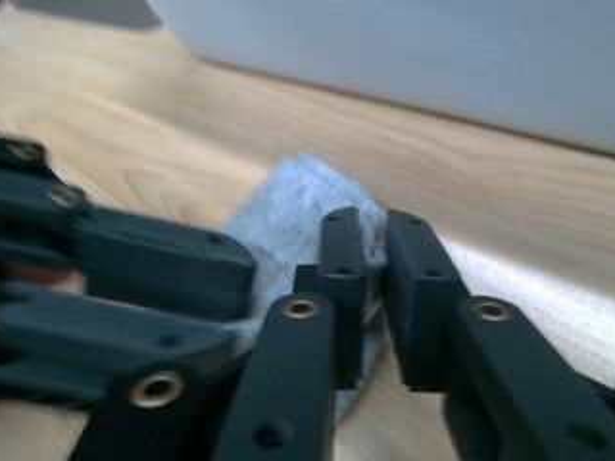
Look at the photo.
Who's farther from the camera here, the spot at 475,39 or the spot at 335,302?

spot at 475,39

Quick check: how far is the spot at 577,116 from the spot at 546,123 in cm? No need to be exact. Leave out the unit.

1

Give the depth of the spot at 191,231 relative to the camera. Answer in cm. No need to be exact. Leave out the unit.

10

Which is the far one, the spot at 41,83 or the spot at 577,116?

spot at 41,83

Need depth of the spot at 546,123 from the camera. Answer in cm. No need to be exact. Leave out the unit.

12

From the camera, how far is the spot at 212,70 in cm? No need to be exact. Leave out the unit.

22

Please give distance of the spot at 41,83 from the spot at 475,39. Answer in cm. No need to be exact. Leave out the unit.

28

